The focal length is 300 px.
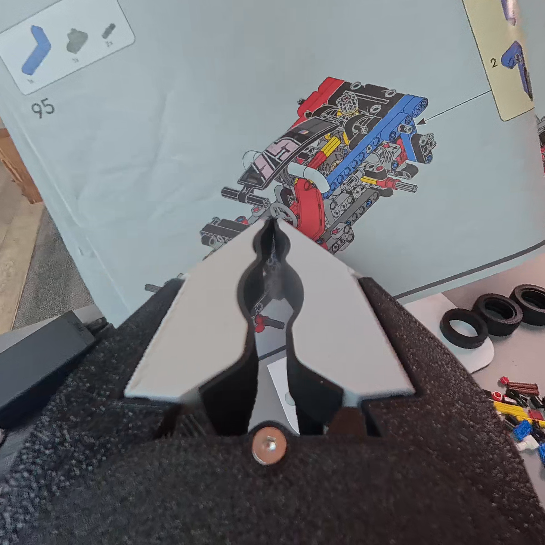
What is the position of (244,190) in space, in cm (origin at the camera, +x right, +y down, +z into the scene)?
(-1.3, -3.9, 13.9)

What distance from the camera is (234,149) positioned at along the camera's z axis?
0.438 feet

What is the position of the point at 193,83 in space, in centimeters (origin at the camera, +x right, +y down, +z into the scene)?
(-3.4, -8.2, 12.5)

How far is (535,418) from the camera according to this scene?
0.261 m

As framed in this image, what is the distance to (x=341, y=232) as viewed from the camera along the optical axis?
0.144m

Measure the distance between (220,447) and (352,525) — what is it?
23 millimetres

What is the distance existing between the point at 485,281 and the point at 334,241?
0.334 m

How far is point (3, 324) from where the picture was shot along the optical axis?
4.295 feet

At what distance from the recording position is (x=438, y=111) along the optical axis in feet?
0.435

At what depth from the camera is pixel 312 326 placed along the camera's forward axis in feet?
0.265

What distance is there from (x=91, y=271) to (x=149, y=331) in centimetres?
9.9

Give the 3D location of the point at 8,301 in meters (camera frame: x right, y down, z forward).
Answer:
(-1.183, 0.121, 1.400)

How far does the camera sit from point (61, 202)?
5.75 inches

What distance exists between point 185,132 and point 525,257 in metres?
0.171

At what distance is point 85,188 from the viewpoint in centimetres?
14.2

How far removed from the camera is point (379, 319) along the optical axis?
82 millimetres

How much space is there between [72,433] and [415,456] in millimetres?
62
